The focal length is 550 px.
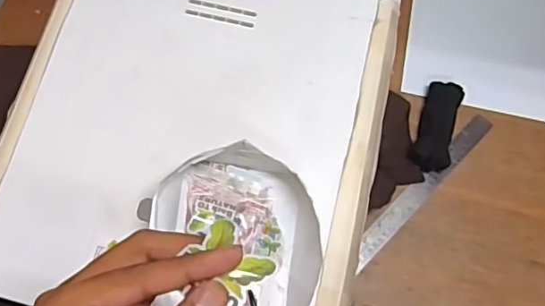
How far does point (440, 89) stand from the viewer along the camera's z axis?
805mm

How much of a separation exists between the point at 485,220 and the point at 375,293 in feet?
0.583

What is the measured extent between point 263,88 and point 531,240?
16.34 inches

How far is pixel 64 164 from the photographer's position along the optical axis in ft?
1.939

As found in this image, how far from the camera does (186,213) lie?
0.557 m

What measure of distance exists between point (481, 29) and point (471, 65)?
0.066 meters

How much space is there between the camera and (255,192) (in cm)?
57.6

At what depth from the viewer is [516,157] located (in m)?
0.809

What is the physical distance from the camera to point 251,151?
0.547 metres

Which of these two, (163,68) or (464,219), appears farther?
(464,219)

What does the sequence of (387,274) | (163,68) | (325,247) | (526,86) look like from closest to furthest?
(325,247)
(163,68)
(387,274)
(526,86)

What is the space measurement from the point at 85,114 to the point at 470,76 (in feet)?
2.350

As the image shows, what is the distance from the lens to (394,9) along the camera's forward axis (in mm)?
668

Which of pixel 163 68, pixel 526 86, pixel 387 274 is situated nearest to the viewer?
pixel 163 68

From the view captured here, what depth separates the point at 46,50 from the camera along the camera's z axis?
0.617m

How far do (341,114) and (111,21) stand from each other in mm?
289

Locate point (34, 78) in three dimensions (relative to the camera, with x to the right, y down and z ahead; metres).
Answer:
(-0.273, -0.085, 0.605)

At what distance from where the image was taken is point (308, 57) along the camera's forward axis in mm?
636

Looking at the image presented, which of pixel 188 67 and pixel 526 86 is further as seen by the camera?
pixel 526 86

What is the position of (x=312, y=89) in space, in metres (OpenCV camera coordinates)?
(0.044, -0.072, 0.629)

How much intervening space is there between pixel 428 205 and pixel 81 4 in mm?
517

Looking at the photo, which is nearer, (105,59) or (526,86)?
(105,59)

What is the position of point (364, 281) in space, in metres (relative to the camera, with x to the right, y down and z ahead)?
(0.116, 0.163, 0.734)
